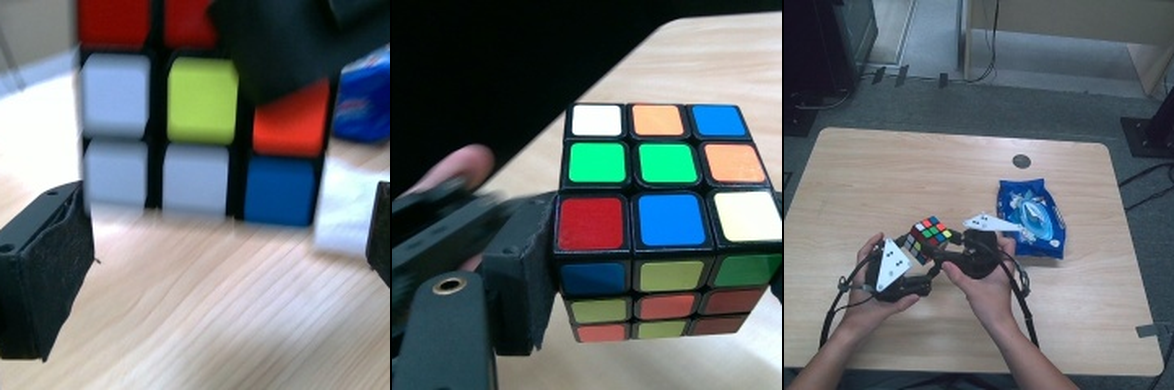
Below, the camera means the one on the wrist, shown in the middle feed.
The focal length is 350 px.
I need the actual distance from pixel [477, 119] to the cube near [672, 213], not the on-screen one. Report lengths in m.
0.869 meters

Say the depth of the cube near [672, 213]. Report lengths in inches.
3.3 inches

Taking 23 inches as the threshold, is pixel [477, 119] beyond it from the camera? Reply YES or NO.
YES

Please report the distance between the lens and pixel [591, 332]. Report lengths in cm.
10.7 centimeters

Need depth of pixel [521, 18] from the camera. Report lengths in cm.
90.6 centimeters

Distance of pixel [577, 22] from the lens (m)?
1.007 meters

